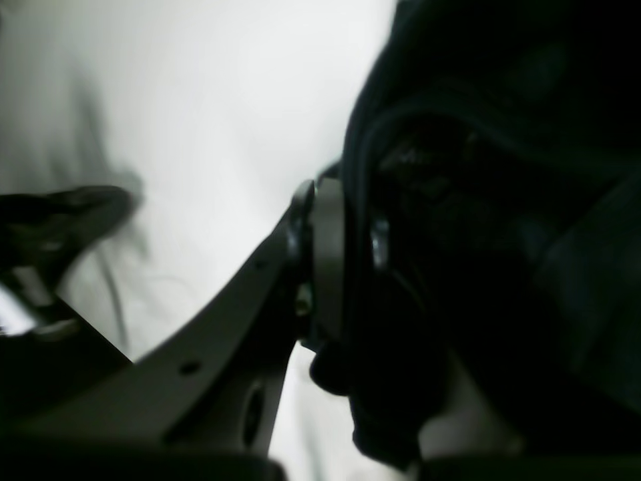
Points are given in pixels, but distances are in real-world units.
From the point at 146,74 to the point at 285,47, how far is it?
15.2 centimetres

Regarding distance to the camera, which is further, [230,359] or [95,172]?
[95,172]

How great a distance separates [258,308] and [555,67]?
167 millimetres

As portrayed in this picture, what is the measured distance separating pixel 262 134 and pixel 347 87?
0.07 m

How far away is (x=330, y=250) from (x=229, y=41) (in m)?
0.24

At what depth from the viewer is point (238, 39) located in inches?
10.42

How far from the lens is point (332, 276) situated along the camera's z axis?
0.305 feet

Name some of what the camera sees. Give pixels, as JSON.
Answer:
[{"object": "black cloth", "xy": [519, 167]}]

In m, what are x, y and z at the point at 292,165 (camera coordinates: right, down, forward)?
(-0.018, -0.050, 0.244)

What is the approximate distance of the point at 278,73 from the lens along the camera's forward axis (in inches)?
9.70

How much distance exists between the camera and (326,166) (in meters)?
0.23

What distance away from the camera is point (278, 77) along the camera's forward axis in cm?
24.7

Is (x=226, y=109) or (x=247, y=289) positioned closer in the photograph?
(x=247, y=289)

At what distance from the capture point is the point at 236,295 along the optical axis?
7.5 cm

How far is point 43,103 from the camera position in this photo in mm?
431

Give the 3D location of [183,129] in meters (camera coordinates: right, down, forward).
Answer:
(-0.109, -0.089, 0.302)

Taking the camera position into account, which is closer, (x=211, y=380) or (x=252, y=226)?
(x=211, y=380)

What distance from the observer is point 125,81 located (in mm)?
342
